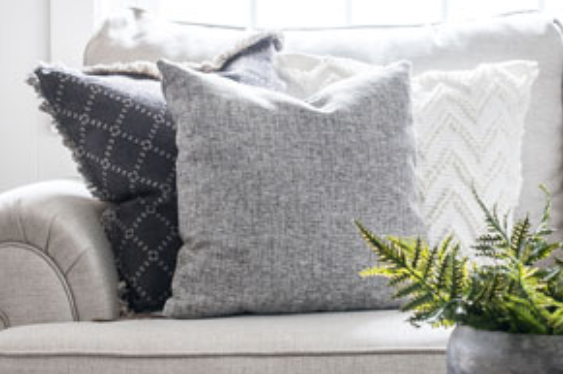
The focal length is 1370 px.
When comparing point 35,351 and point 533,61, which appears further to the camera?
point 533,61

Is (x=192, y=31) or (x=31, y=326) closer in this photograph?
(x=31, y=326)

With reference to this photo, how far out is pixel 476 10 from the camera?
10.8ft

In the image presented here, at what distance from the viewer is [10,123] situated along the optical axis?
3192 mm

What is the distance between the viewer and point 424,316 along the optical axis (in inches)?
49.3

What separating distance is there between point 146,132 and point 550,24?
930mm

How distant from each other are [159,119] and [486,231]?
0.60 m

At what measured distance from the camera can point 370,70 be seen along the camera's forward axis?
2.52m

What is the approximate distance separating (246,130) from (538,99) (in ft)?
2.40

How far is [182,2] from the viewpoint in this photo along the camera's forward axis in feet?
11.0

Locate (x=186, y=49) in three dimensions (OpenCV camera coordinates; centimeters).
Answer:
(-18, -27, 271)

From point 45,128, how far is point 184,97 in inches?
39.9

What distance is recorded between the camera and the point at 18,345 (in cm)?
201

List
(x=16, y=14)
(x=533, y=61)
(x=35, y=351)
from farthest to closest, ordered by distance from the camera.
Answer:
(x=16, y=14) → (x=533, y=61) → (x=35, y=351)

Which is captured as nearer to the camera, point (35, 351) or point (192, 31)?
point (35, 351)

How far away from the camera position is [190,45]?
8.92 ft

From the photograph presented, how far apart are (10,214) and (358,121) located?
22.7 inches

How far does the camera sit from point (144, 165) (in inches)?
90.3

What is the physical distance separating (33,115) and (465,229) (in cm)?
120

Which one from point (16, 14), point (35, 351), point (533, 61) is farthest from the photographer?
point (16, 14)

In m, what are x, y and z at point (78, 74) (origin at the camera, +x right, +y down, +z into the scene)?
(-0.34, -0.19, 2.35)

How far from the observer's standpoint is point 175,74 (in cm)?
225

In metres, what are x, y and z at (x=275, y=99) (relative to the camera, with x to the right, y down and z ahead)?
(-0.01, -0.14, 2.26)
